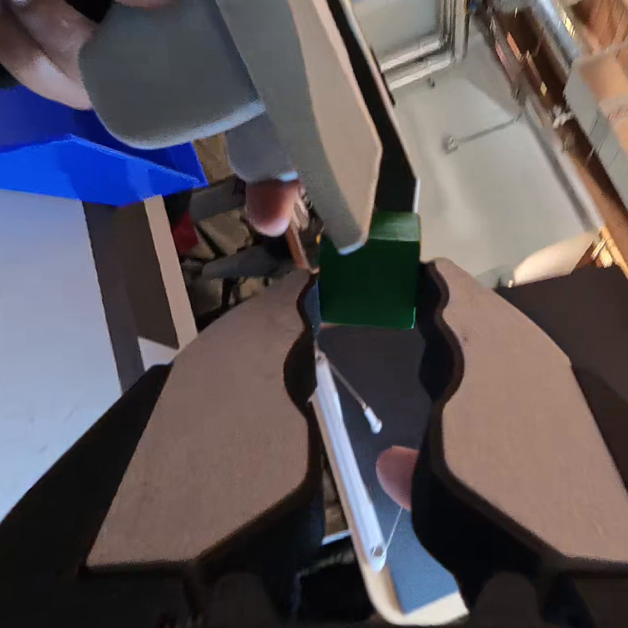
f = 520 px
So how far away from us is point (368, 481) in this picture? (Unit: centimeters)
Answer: Approximately 50.2cm
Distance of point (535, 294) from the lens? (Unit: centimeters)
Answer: Approximately 62.1cm
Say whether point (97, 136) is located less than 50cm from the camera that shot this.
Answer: No
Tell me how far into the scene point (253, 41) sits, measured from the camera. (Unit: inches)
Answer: Approximately 3.8in
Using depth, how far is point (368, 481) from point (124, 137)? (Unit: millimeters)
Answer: Approximately 443mm
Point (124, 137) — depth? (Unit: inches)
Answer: Approximately 4.7in
